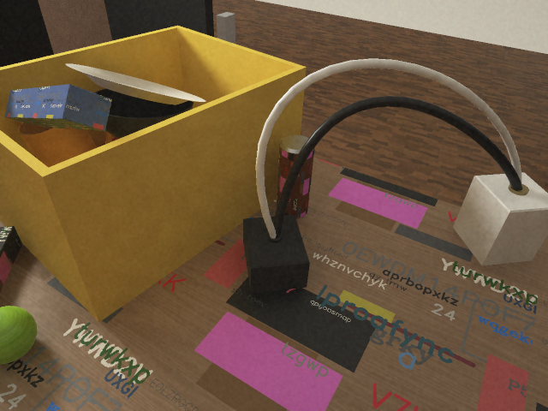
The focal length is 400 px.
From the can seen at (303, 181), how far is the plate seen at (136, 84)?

0.314 m

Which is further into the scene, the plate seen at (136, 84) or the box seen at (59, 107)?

the plate

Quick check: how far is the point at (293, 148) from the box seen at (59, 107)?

0.302 m

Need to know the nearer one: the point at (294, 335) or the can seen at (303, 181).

the point at (294, 335)

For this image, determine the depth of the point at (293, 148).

0.589 m

